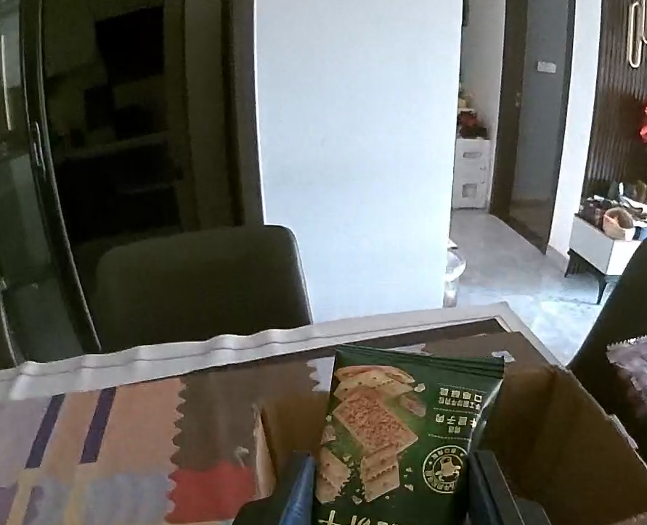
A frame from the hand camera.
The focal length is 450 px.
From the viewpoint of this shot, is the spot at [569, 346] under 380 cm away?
Yes
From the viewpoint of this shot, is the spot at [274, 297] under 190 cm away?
Yes
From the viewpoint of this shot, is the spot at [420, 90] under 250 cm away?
Yes
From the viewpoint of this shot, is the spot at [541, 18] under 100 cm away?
No
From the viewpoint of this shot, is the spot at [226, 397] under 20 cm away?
No
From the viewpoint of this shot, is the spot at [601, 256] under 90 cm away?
No
